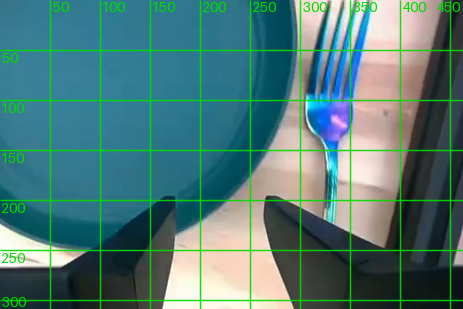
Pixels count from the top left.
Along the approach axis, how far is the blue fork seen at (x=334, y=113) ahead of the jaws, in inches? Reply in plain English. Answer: Around 2.1 inches forward.
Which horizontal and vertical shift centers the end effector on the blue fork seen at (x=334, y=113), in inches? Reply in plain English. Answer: The offset is 2.6 inches right and 1.0 inches up.
